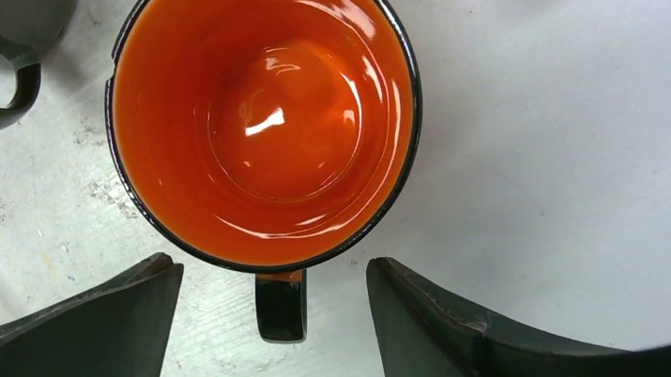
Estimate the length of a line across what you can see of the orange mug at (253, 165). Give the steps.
True size: about 8.2 cm
Edge pixels: (115, 165), (411, 165)
Apparent size = 411 - 115 = 296 px
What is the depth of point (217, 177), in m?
0.175
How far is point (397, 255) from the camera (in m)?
0.199
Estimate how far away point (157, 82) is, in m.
0.127
